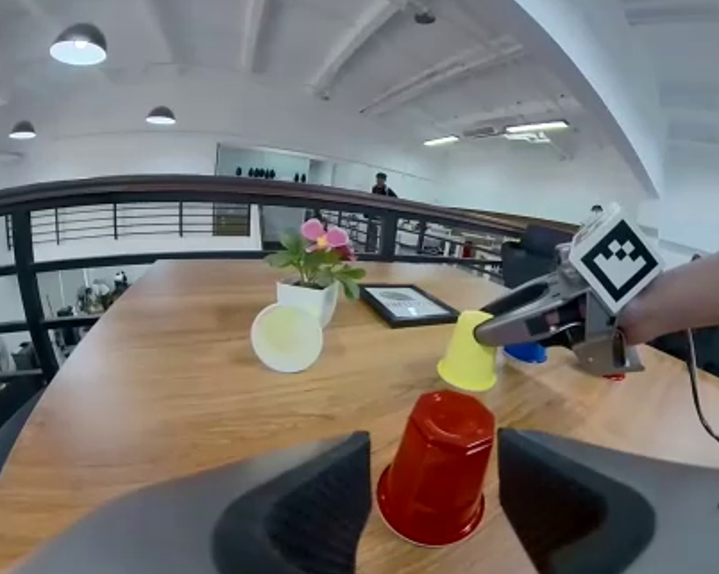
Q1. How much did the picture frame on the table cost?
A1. I can't tell the frame's price from the photo.

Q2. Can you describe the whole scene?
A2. A wooden table holds several colorful cups, a small potted plant with pink flowers and a dark picture frame lying flat. One gripper is around a cup in the foreground, while a hand-held gripper on the right reaches for another. Behind the table are a dark railing and a large white-walled room with hanging lamps.

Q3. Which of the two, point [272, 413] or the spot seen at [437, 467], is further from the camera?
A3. point [272, 413]

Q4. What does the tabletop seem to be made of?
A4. Wood, or a wood-look material

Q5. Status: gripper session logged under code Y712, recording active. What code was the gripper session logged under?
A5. The session was logged under code Y712.

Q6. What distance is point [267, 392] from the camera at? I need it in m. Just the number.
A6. 0.254

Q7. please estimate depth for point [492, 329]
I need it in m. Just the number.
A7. 0.241

